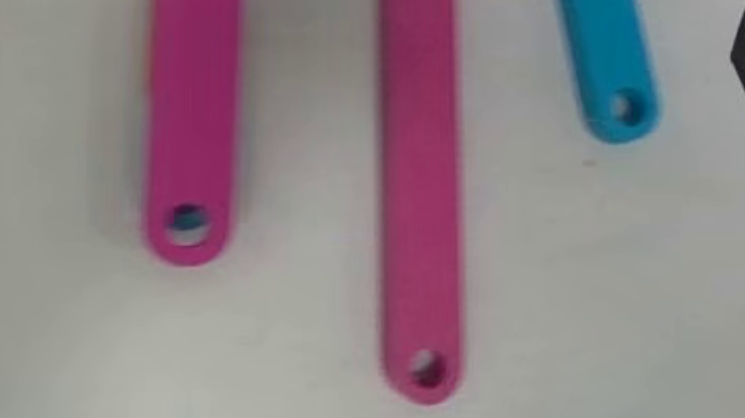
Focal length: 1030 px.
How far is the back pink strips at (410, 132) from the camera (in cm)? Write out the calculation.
True size ≈ 1.9 cm
Edge pixels: (382, 132), (460, 132)
Size in pixels = 460 - 382 = 78 px
Distance = focal length * true size / size in pixels = 1030 * 1.9 / 78 = 25.1 cm
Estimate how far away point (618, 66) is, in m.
0.259
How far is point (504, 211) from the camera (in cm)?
25.4
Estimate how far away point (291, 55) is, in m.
0.245
